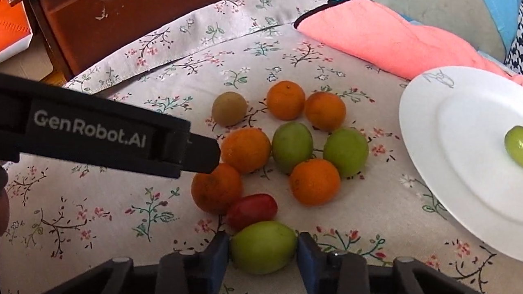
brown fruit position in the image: (x=228, y=109)
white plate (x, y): (x=469, y=203)
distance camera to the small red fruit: 172 mm
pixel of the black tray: No black tray visible
